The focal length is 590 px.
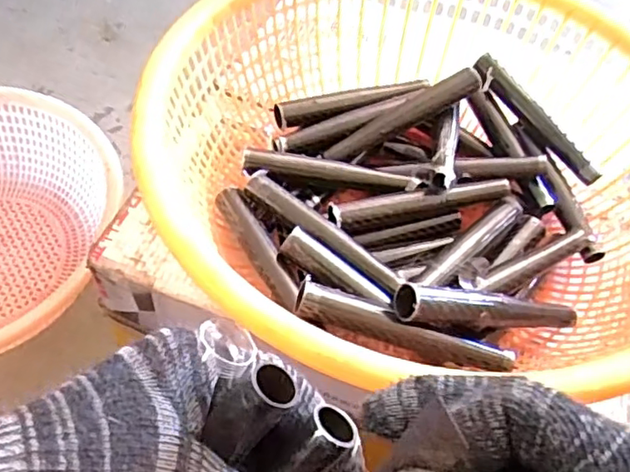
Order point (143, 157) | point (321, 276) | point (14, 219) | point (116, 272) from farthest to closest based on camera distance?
point (14, 219) > point (116, 272) > point (321, 276) > point (143, 157)

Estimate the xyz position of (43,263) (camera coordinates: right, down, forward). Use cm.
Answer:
(-36.9, 3.7, 78.6)

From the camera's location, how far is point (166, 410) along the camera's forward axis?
191 mm

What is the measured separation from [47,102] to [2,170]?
5.50 inches

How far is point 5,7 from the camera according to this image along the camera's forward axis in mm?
1011

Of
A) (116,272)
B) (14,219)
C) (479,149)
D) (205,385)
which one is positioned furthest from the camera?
(14,219)

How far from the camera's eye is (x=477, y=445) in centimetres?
18.5

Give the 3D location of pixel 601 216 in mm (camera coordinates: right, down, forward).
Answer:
(236, -16, 499)

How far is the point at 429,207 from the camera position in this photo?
1.533ft

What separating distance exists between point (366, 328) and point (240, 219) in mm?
132

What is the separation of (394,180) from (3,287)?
1.868 feet

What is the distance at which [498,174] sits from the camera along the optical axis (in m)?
0.487

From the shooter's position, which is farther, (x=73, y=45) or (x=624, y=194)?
(x=73, y=45)

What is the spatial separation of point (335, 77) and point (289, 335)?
34.1 cm

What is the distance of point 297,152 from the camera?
0.500m

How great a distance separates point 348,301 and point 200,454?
0.198 m

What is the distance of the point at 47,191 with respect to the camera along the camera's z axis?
2.745ft

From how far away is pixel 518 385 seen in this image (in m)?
0.189

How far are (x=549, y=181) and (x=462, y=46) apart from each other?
0.512 ft

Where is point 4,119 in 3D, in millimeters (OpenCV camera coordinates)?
(-433, -163, 803)

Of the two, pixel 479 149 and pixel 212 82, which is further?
pixel 479 149

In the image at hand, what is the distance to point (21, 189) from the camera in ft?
2.765

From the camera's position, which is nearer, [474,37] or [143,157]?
[143,157]
